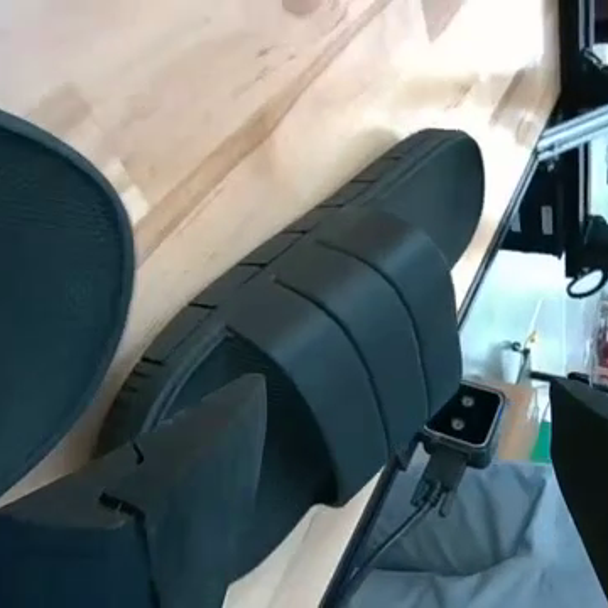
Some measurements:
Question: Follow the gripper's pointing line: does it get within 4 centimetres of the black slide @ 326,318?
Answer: Yep.

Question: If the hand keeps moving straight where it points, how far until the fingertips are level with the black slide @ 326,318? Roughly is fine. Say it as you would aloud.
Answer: Seven centimetres.

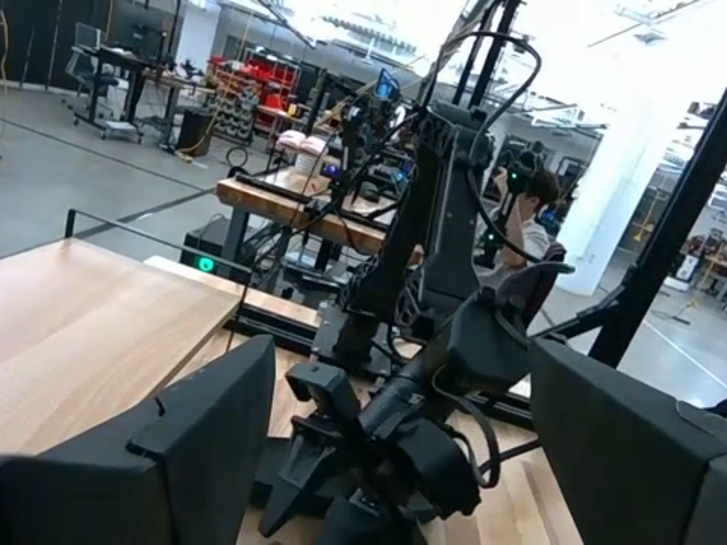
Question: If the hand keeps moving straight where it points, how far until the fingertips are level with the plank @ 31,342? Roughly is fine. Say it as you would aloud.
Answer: Twenty centimetres.

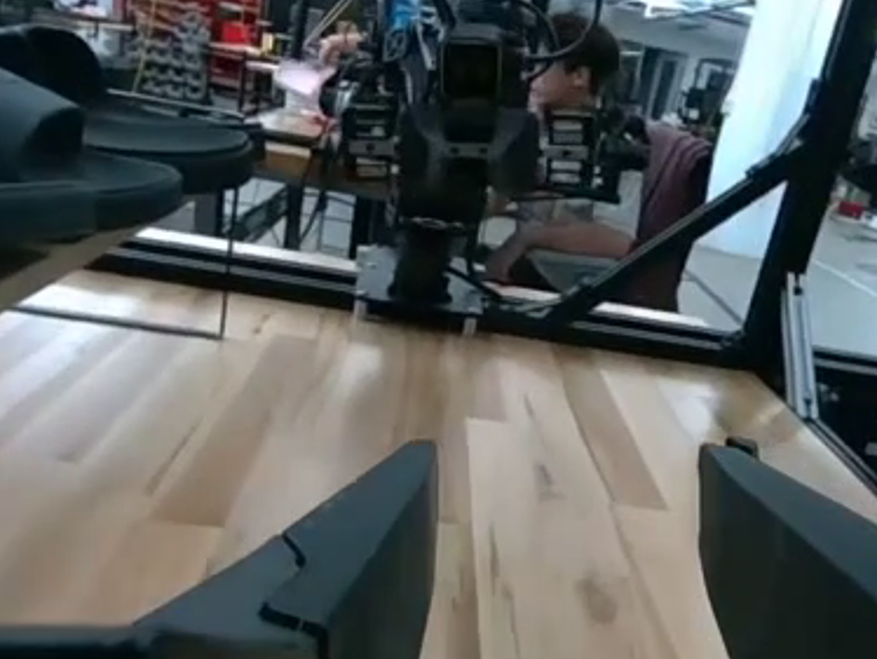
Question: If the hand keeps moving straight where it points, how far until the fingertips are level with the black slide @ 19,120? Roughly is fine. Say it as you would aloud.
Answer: Twenty-two centimetres.

